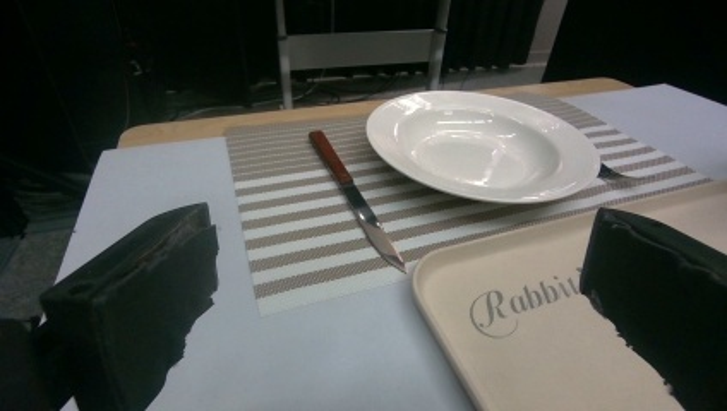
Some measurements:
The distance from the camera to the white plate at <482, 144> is 398 mm.
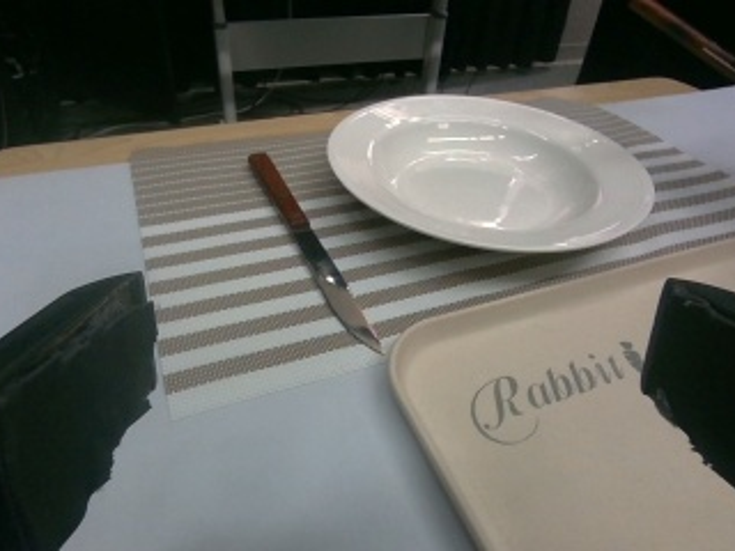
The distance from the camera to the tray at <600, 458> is 208 mm.
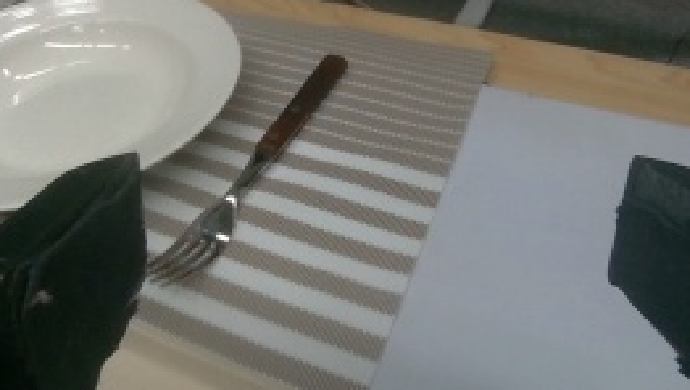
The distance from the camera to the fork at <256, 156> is 324 mm.
